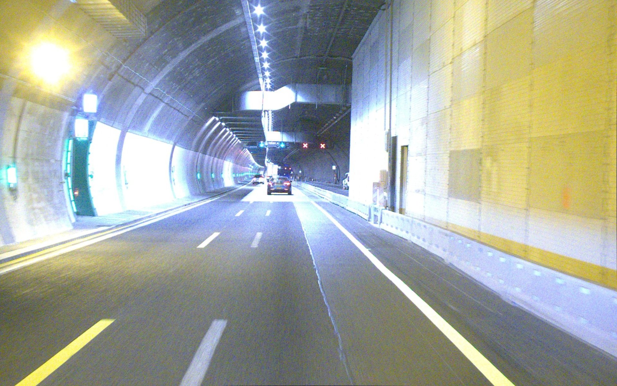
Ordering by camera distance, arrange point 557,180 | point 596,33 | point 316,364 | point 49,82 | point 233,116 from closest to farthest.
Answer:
point 316,364, point 596,33, point 557,180, point 49,82, point 233,116

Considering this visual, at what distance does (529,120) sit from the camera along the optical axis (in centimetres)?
1709

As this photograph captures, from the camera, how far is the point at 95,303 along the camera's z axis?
13.0 meters

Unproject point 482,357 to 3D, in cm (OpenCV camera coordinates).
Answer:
(150, 142, 936)

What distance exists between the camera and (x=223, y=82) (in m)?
56.5

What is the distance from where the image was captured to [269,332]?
35.4 feet

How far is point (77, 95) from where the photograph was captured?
27340 millimetres

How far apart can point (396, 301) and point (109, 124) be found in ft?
78.0

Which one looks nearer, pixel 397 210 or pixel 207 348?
pixel 207 348

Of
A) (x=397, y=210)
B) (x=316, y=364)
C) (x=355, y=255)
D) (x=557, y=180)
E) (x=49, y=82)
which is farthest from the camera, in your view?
(x=397, y=210)

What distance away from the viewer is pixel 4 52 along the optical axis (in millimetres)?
20080

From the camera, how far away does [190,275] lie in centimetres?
1669

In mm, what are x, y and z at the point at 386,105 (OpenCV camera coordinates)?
(3238, -3374, 44651)

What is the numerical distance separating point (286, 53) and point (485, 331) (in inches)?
1841

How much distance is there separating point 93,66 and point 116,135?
10.6 metres

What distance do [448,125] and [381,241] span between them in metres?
3.20

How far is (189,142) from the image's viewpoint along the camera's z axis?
210ft

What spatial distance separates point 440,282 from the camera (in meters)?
15.9

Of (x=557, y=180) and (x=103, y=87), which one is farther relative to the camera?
(x=103, y=87)

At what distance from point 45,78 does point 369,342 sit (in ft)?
50.4

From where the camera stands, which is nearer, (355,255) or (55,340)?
(55,340)

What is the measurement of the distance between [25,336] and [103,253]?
35.3 feet

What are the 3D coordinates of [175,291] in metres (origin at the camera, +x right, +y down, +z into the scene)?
(-1.73, 1.34, 14.54)
